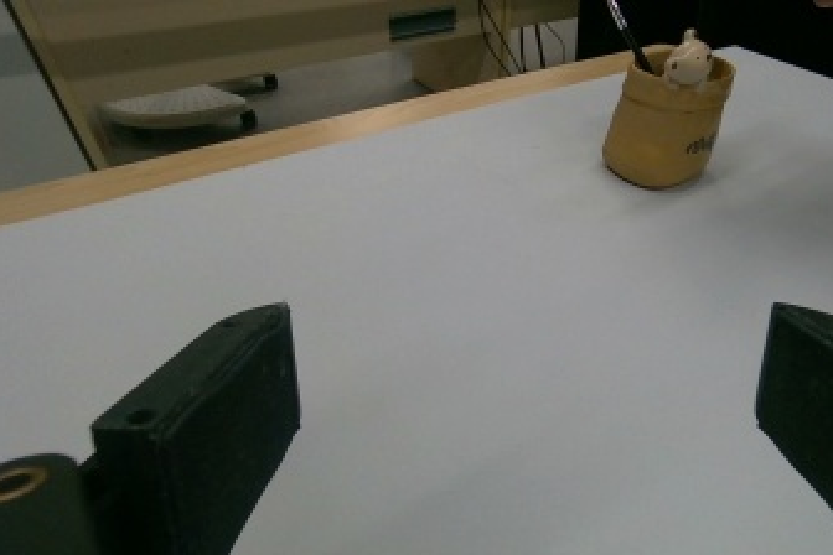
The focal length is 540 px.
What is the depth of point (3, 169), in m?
1.163
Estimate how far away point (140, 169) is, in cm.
44.9
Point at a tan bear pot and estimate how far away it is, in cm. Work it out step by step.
Location: (663, 135)
Opposite edges: (620, 101), (717, 133)
Apparent size = √((717 - 620)² + (133 - 101)²) = 102 px
True size ≈ 7.3 cm
Depth = focal length · true size / apparent size = 540 · 7.3 / 102 = 38.6 cm
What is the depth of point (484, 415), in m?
0.247
